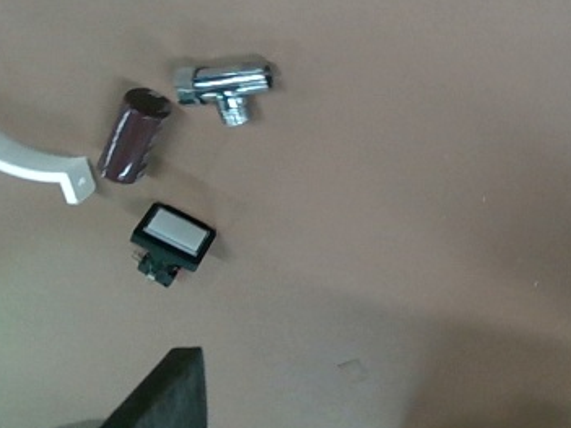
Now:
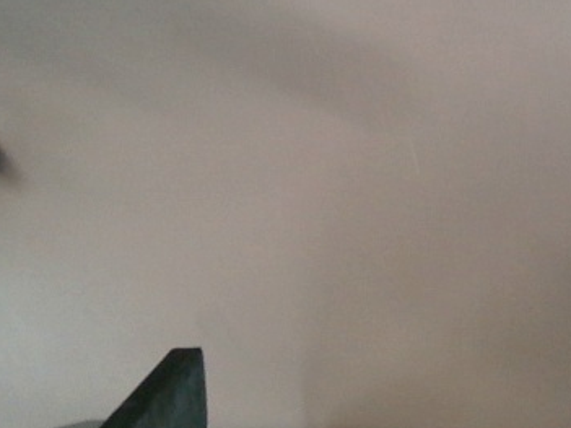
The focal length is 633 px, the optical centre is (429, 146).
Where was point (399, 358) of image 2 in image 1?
[485, 406]
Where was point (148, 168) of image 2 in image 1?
[334, 264]
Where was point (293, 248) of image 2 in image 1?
[429, 329]
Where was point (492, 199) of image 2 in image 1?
out of view
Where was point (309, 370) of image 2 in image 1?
[415, 405]
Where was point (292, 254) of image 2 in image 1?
[426, 333]
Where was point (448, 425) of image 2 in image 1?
out of view
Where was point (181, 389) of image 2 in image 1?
on the gripper
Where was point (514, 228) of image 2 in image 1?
out of view
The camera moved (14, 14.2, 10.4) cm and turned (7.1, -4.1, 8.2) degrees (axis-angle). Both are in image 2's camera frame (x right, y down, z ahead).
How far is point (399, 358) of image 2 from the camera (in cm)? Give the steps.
In image 1: (485, 406)
Lens distortion: small
Corrected for the turn = (485, 406) rotated by (-7.1, 4.1, -8.2) degrees = (581, 491)
Parallax in x = 581 - 399 = 182 px
Pixels from centre = 581 - 429 = 152 px
Depth = (focal length * move right - pixels from centre * move ahead) / parallax = (633 * 14 - 152 * 10.4) / 182 = (8862 - 1580.8) / 182 = 7281.2 / 182 = 40.0 cm
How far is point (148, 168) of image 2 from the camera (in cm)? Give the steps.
In image 1: (334, 264)
Lens distortion: small
Corrected for the turn = (334, 264) rotated by (-7.1, 4.1, -8.2) degrees = (401, 356)
Parallax in x = 401 - 148 = 253 px
Pixels from centre = 401 - 429 = -28 px
Depth = (focal length * move right - pixels from centre * move ahead) / parallax = (633 * 14 - (-28) * 10.4) / 253 = (8862 - (-291.2)) / 253 = 9153.2 / 253 = 36.2 cm
